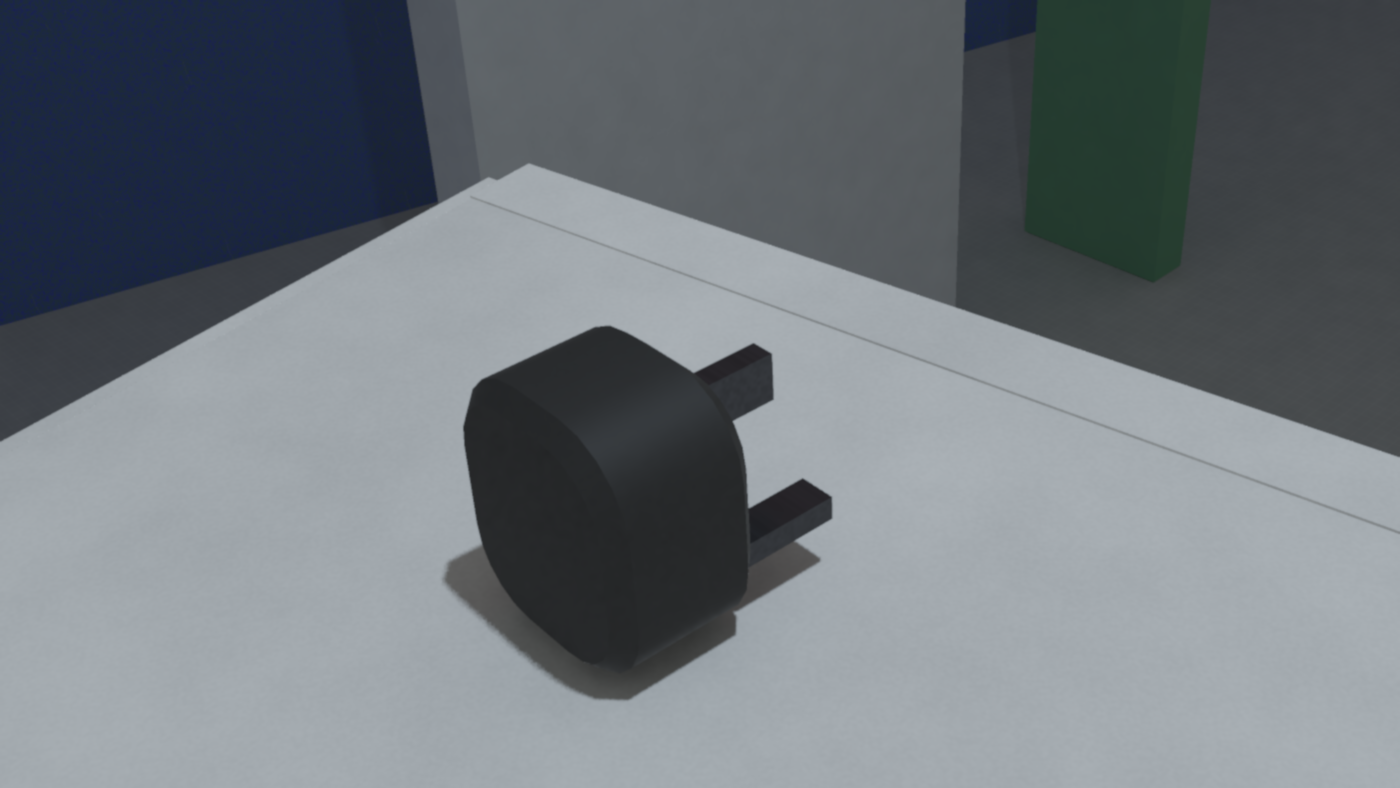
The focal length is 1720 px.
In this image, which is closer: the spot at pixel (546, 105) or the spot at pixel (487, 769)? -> The nearer one is the spot at pixel (487, 769).
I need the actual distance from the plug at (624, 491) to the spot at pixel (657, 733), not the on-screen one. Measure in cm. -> 3.6 centimetres
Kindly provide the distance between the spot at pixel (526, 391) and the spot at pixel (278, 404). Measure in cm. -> About 9.1 centimetres, straight-line.
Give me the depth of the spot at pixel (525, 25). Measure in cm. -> About 194.4 centimetres from the camera.
